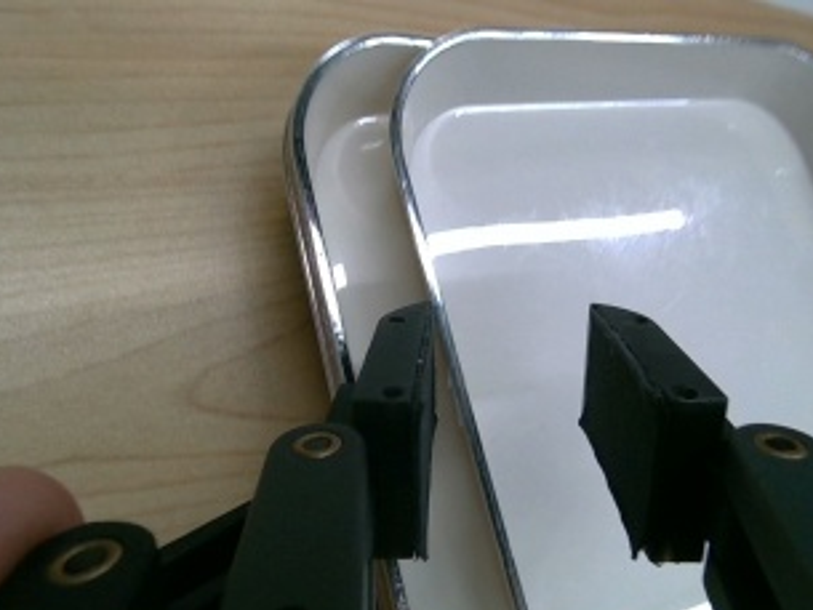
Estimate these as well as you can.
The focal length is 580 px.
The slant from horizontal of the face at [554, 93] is 65 deg.
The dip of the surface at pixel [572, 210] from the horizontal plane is 9 deg.
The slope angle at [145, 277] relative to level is 0 deg.
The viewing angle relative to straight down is 30 deg.
